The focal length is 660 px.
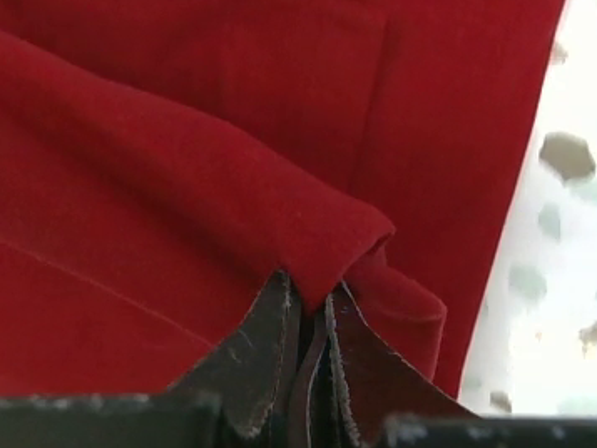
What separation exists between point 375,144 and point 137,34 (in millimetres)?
103

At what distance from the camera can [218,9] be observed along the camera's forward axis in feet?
0.826

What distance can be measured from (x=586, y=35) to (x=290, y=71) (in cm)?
10.8

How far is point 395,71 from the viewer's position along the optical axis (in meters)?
0.243

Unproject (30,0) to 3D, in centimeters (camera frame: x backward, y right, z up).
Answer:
(-26.3, -10.7, 9.0)

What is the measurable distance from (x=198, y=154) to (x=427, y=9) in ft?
0.396

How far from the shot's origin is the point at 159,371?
0.836 feet

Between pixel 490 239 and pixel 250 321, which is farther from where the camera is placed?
pixel 490 239

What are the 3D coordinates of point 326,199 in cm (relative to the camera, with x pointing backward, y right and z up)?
(-15.6, 0.7, 0.6)

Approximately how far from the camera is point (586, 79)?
0.234m

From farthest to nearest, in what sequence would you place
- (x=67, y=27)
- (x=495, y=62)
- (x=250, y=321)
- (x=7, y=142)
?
(x=67, y=27) → (x=495, y=62) → (x=7, y=142) → (x=250, y=321)

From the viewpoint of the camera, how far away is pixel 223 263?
0.535 ft

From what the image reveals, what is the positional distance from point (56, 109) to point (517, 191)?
0.538 feet

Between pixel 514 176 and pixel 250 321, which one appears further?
pixel 514 176

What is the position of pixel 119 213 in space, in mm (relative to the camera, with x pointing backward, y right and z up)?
(-169, -46, 3)

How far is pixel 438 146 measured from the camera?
0.243m

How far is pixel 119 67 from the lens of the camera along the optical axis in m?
0.262

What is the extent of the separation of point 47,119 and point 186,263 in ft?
0.174

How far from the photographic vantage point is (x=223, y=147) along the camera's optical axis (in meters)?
0.164

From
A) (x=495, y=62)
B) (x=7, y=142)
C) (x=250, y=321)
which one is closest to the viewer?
(x=250, y=321)

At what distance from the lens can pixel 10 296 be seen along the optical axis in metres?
0.250
